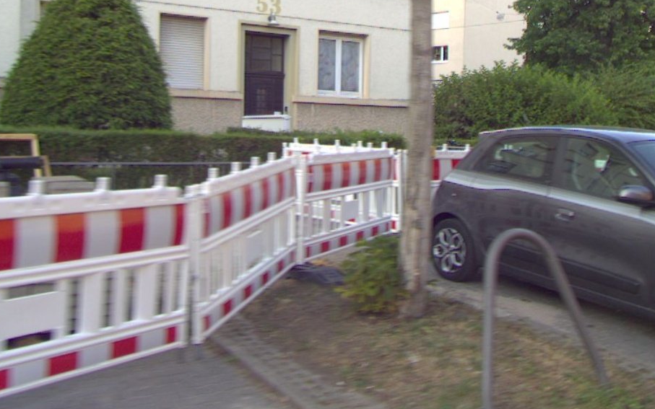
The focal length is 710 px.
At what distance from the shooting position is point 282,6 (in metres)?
17.8

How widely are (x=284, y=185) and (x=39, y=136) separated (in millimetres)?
3870

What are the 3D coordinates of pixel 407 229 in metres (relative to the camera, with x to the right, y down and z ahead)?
(0.54, 0.16, 4.98)

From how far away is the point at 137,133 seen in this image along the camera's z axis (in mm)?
9137

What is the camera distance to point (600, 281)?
19.0ft

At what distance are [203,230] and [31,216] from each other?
1.29 m

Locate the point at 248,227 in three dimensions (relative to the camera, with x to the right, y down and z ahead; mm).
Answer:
(-618, 171, 5550)

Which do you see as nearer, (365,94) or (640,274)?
(640,274)

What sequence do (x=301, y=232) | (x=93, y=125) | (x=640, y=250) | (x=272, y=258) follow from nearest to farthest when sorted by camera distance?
(x=640, y=250) < (x=272, y=258) < (x=301, y=232) < (x=93, y=125)

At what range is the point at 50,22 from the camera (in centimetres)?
1033

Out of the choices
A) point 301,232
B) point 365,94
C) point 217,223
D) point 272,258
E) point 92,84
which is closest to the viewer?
point 217,223

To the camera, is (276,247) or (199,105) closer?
(276,247)

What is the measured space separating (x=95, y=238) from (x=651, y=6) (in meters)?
31.4

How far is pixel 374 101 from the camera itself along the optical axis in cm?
1963

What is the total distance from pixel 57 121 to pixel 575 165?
7230mm

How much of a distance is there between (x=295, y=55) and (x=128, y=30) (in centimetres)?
791

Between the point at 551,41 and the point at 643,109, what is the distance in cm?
638

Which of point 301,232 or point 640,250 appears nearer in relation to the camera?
point 640,250

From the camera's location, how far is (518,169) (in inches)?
262

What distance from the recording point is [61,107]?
10.0m

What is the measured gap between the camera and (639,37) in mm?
31421

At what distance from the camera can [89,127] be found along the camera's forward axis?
881cm

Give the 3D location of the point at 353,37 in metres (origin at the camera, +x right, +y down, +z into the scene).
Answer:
(0.71, -4.48, 19.52)
